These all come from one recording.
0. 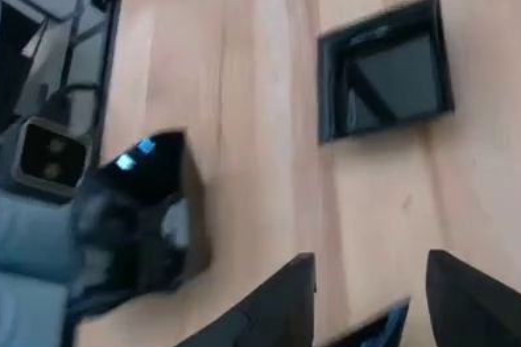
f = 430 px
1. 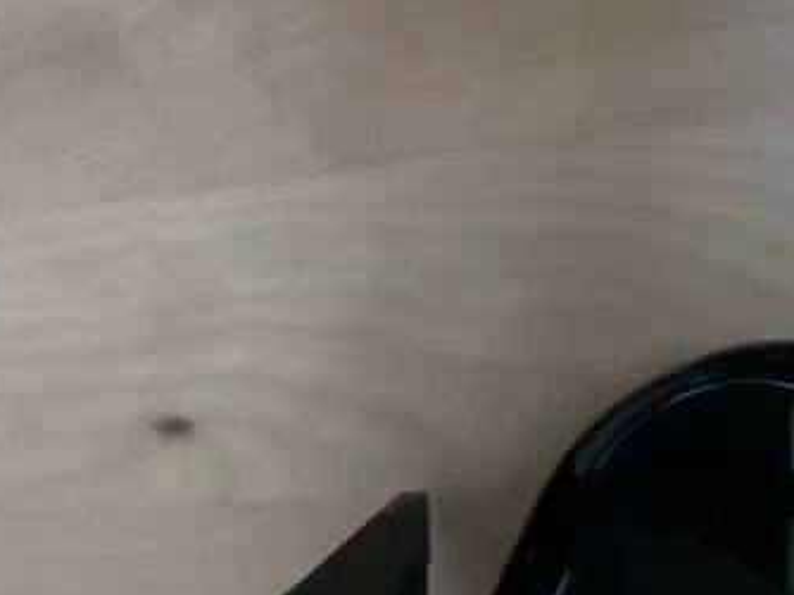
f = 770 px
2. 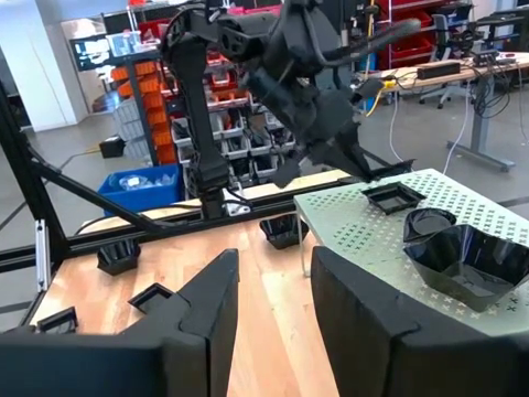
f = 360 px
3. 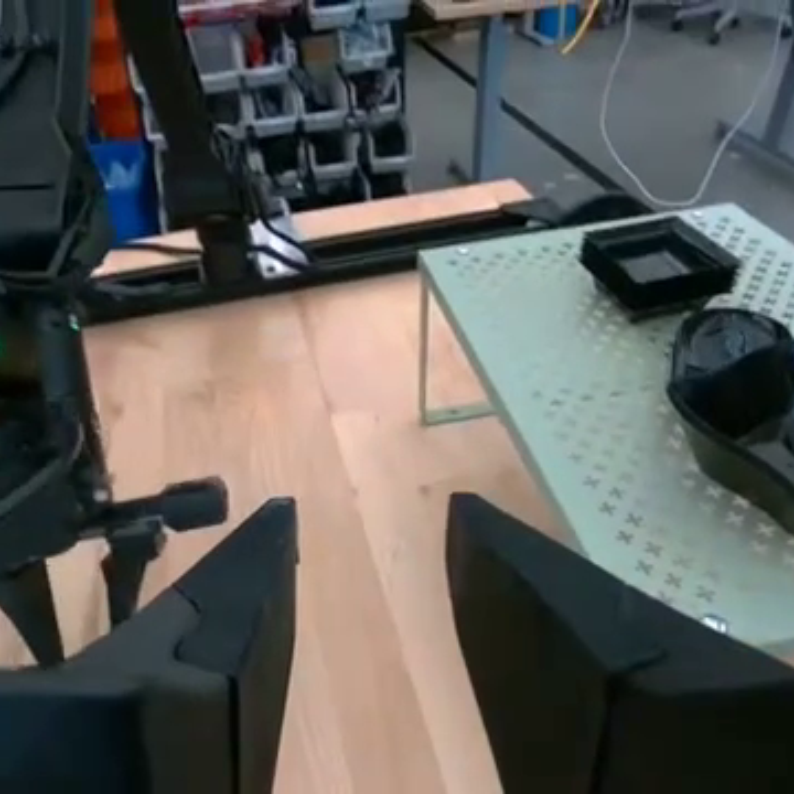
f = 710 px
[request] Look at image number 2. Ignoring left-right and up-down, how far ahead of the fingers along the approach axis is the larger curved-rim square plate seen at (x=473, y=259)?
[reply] 21.4 cm
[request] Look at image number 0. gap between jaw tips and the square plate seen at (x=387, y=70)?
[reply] 12.0 cm
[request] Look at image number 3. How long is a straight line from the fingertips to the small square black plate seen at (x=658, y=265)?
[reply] 36.2 cm
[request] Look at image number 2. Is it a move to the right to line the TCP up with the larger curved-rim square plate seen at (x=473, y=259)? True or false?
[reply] true
